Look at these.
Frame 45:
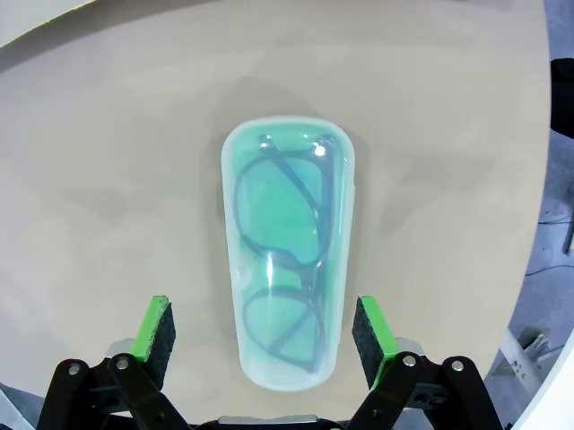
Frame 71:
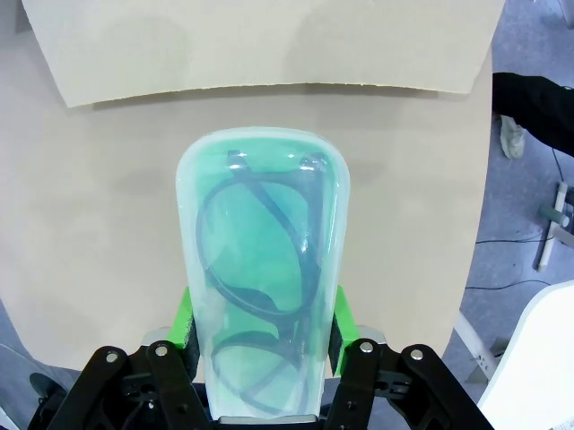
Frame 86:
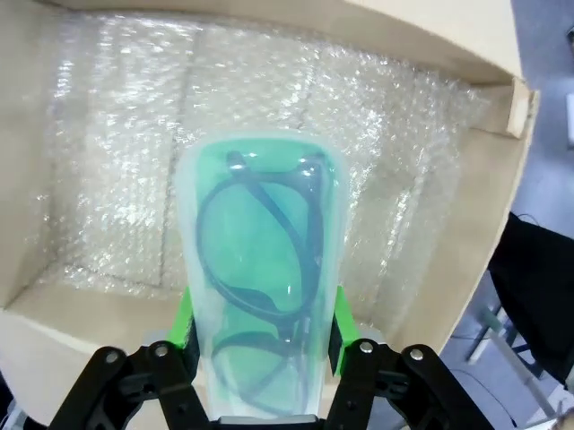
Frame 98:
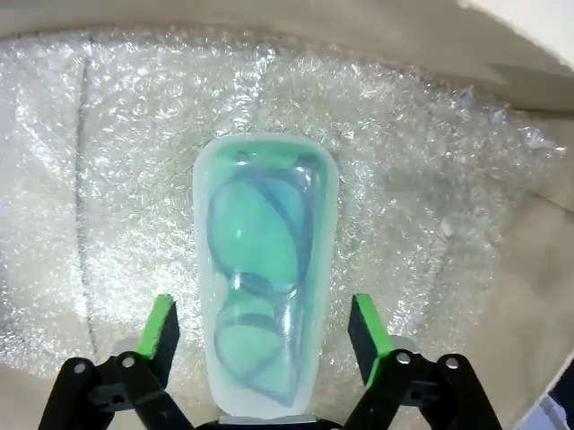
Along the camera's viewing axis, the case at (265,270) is fifteen centimetres out.
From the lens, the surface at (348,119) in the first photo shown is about sixteen centimetres away.
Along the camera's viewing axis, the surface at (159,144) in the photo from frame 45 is sixteen centimetres out.
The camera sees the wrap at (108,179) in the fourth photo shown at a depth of fifteen centimetres.
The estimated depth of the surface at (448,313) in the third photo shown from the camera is twenty-two centimetres.
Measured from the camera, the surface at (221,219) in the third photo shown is eleven centimetres away.
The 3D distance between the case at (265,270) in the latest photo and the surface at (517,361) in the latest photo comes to twelve centimetres.
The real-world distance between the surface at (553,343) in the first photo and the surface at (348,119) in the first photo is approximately two hundred thirty-four centimetres.
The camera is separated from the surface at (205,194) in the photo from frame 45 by seventeen centimetres.
